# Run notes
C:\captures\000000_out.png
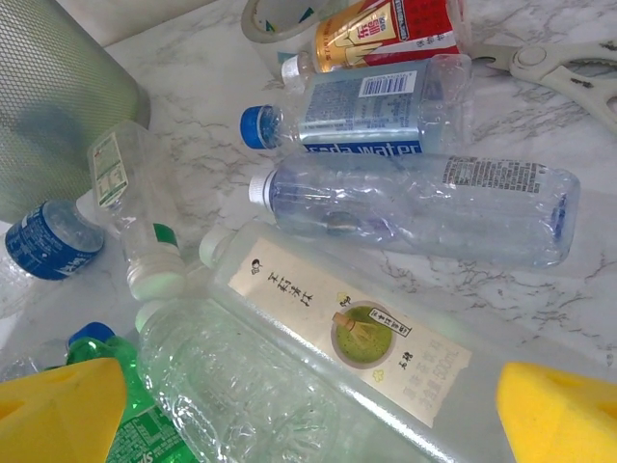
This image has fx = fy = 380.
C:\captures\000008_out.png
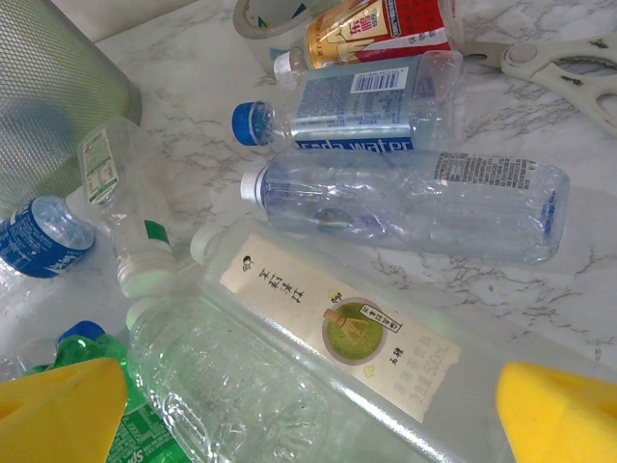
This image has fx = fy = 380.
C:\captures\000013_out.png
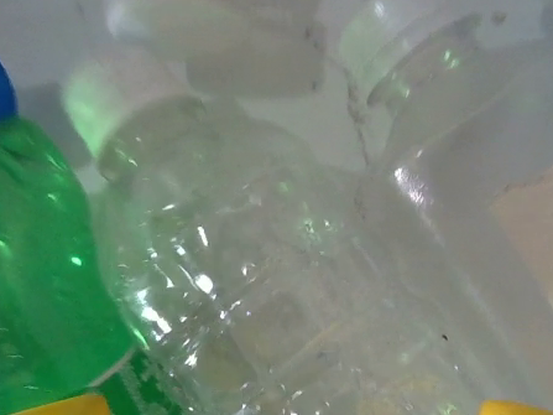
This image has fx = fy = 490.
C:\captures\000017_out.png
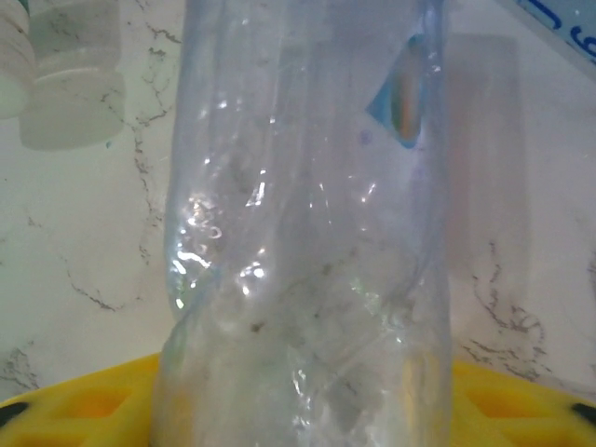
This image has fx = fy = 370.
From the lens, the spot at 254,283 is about 7.9 cm away.
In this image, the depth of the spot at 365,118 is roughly 10.0 cm.
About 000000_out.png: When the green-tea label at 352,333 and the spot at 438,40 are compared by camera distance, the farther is the spot at 438,40.
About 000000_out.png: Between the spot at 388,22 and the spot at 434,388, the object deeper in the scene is the spot at 388,22.
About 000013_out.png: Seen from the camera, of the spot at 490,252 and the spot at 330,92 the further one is the spot at 330,92.
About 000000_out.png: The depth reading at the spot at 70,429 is 7.4 cm.
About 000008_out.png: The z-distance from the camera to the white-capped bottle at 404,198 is 18.9 cm.
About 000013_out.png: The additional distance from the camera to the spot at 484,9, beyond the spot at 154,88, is 2.1 cm.
